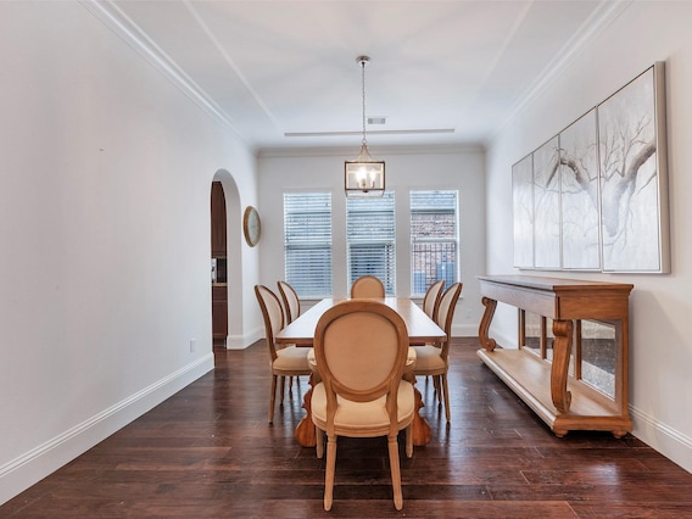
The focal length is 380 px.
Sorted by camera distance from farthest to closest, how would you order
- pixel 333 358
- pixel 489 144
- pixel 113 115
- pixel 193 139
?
1. pixel 489 144
2. pixel 193 139
3. pixel 113 115
4. pixel 333 358

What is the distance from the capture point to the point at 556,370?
2330 mm

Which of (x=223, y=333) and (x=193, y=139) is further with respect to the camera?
(x=223, y=333)

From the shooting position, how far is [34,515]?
177 cm

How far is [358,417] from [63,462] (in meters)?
1.77

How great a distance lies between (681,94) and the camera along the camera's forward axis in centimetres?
196

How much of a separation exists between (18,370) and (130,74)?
213 centimetres

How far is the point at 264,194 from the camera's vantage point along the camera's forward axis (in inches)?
229

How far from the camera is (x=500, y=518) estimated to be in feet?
5.40

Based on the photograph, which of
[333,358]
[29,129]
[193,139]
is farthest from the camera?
[193,139]

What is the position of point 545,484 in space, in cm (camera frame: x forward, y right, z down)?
(188, 101, 114)

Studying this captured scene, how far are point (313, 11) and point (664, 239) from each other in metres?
2.57

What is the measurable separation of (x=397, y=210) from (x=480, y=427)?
11.9ft

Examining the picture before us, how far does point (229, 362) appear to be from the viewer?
4431 mm

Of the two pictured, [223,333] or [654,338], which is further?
[223,333]

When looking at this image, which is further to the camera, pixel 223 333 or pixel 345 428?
pixel 223 333

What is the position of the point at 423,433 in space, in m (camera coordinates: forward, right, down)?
(2.32, 0.48, 1.07)

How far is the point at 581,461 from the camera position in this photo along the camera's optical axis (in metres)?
2.09

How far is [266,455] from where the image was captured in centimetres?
227

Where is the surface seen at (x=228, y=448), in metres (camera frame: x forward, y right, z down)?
(2.36, -0.72, 1.16)

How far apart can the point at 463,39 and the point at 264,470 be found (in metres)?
3.23

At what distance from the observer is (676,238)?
2.00 metres

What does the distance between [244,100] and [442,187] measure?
3013 millimetres
